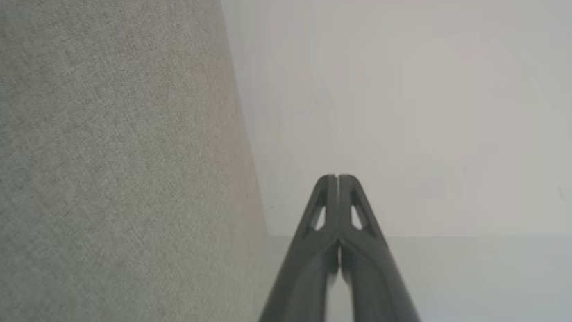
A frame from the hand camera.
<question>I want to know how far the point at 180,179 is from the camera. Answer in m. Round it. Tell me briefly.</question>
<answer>The z-distance from the camera to the point at 180,179 is 0.28 meters.</answer>
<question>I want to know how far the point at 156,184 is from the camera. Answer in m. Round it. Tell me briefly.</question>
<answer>The z-distance from the camera to the point at 156,184 is 0.24 meters.</answer>
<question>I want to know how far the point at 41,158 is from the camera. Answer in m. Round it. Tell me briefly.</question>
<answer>The z-distance from the camera to the point at 41,158 is 0.16 meters.</answer>
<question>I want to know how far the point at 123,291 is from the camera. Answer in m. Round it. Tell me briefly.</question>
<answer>The z-distance from the camera to the point at 123,291 is 0.22 meters.</answer>
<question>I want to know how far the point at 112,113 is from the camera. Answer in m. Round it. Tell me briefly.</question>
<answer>The z-distance from the camera to the point at 112,113 is 0.20 meters.</answer>
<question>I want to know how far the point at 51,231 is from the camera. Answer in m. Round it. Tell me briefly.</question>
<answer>The z-distance from the camera to the point at 51,231 is 0.17 meters.</answer>
